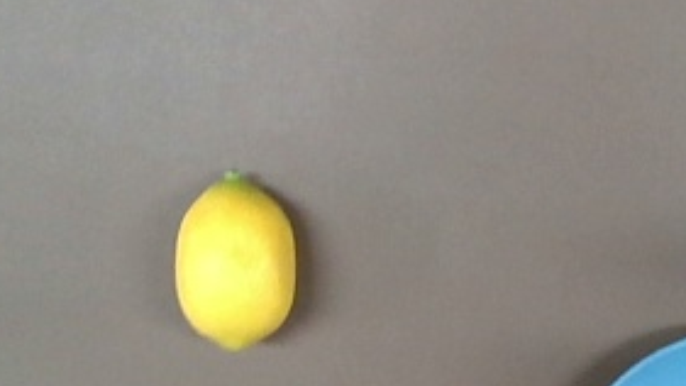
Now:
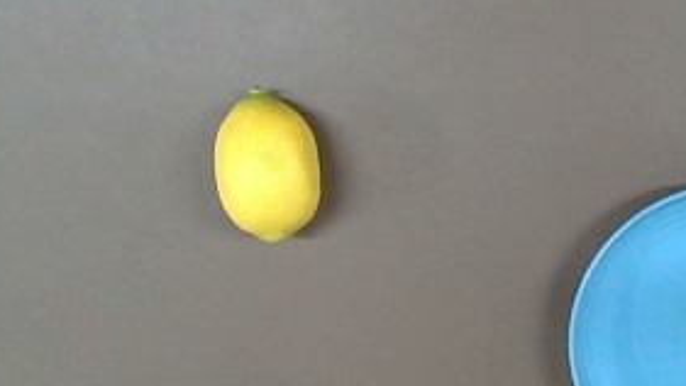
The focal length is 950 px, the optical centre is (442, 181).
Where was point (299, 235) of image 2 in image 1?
[265, 342]
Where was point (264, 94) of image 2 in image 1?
[241, 179]
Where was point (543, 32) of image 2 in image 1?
[561, 140]
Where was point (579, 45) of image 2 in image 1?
[601, 157]
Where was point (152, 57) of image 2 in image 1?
[119, 124]
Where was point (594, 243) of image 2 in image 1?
[598, 381]
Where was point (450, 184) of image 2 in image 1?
[441, 300]
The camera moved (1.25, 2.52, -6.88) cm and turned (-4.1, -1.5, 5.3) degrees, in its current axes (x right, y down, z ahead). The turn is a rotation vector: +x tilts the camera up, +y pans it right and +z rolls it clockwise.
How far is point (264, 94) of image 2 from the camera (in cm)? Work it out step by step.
In image 1: (241, 179)
Lens distortion: small
Corrected for the turn = (241, 179) rotated by (4.1, 1.5, -5.3) degrees = (264, 129)
Parallax in y = 129 - 94 = 35 px
Pixels from centre = 129 - 181 = -52 px
Depth = (focal length * move down - pixels from centre * move ahead) / parallax = (950 * 2.52 - (-52) * (-6.88)) / 35 = (2394 - 357.76) / 35 = 2036.24 / 35 = 58.2 cm
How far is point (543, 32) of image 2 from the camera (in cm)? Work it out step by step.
In image 1: (561, 140)
Lens distortion: small
Corrected for the turn = (561, 140) rotated by (4.1, 1.5, -5.3) degrees = (580, 59)
Parallax in x = 580 - 543 = 37 px
Pixels from centre = 580 - 442 = 138 px
Depth = (focal length * move right - pixels from centre * move ahead) / parallax = (950 * 1.25 - 138 * (-6.88)) / 37 = (1187.5 - (-949.44)) / 37 = 2136.94 / 37 = 57.8 cm
